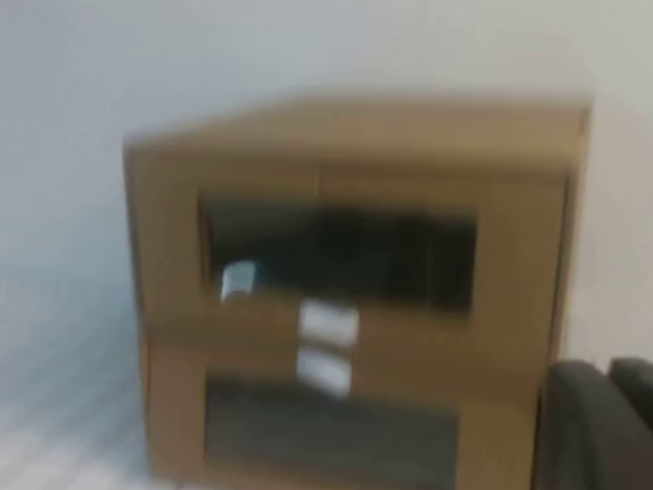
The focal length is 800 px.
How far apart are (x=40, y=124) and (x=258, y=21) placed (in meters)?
0.262

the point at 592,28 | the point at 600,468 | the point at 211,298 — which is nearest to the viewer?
the point at 600,468

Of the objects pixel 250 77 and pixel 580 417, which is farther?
pixel 250 77

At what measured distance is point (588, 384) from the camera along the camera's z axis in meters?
0.102

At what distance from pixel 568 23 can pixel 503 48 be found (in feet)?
0.177

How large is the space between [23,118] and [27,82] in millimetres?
38

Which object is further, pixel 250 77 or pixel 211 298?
pixel 250 77

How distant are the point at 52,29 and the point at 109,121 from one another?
0.336 feet

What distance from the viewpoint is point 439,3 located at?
697 millimetres

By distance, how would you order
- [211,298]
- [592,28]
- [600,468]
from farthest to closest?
[592,28] > [211,298] > [600,468]

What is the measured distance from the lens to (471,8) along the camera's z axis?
69.2cm

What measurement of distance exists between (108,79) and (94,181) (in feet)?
0.356

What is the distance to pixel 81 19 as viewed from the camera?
782 millimetres

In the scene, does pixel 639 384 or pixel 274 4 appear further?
pixel 274 4

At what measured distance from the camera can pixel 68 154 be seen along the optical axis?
2.727 feet

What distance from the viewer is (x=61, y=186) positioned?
2.775 feet

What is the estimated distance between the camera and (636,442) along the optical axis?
0.084 m

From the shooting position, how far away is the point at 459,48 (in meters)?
0.703

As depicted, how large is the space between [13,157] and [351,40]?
386 mm

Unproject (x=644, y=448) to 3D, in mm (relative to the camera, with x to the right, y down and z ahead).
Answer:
(32, 21, 83)

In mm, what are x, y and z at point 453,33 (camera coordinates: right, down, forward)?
(108, -181, 701)

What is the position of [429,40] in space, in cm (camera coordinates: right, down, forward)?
(8.9, -17.7, 70.7)

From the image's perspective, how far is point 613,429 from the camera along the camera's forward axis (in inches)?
3.45
